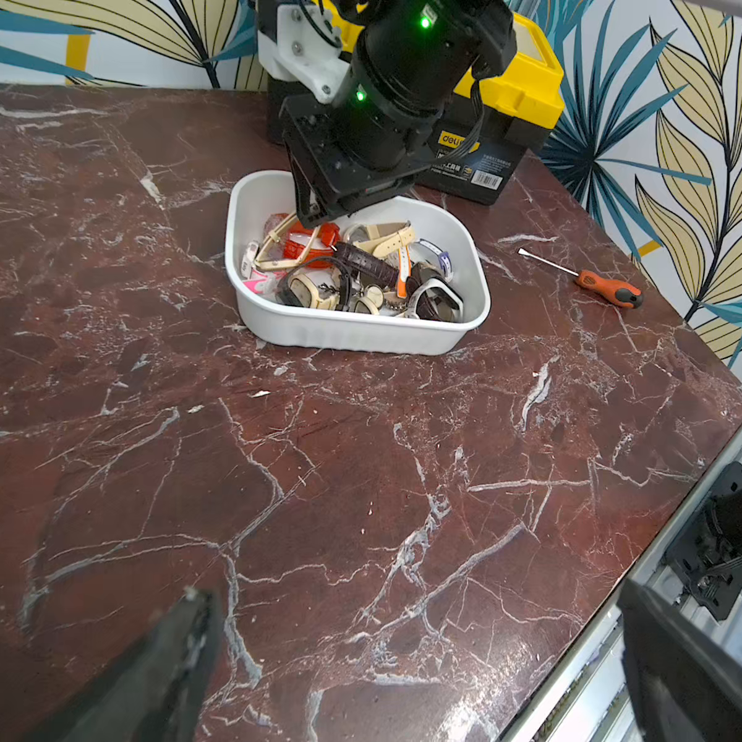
Is the separation between the storage box at 340,331 and the tool tip below 200 mm? True or false? -> false
